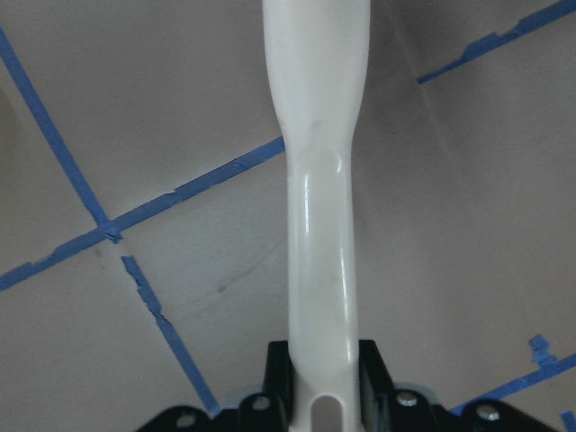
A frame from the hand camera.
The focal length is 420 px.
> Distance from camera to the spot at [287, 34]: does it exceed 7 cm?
yes
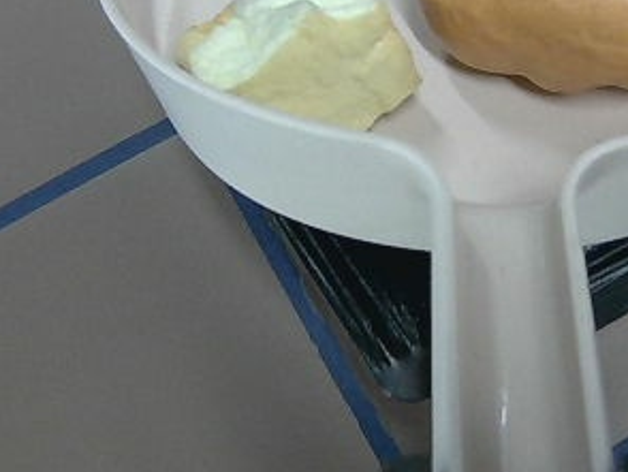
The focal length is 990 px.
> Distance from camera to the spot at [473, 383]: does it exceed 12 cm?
yes
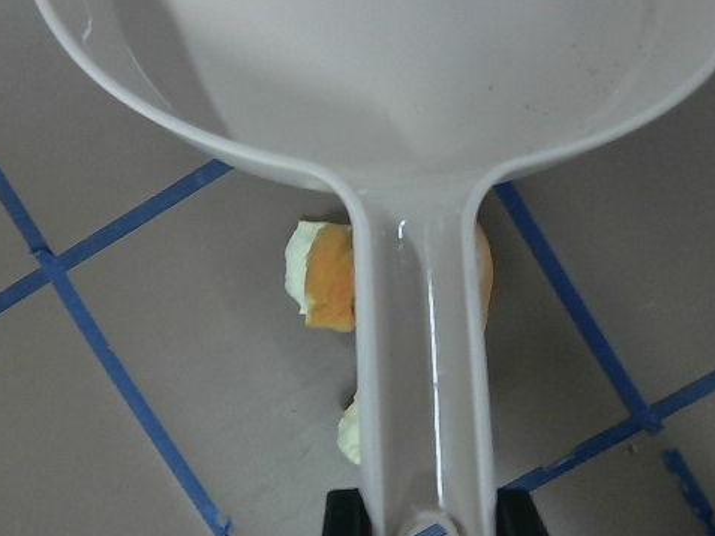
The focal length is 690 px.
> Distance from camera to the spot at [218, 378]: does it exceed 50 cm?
no
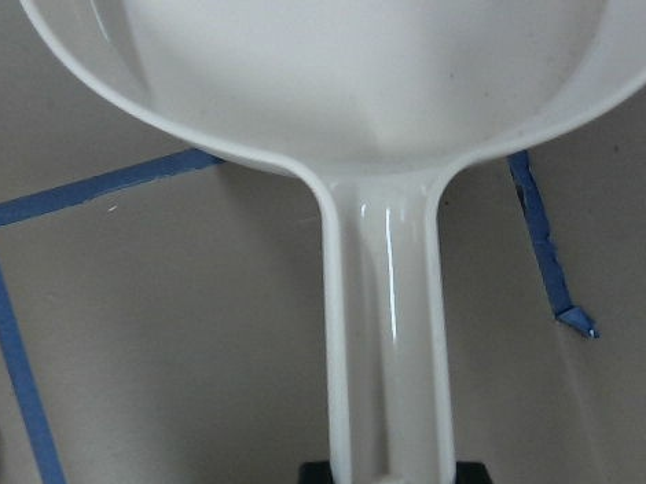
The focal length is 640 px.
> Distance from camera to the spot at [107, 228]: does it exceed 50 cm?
no
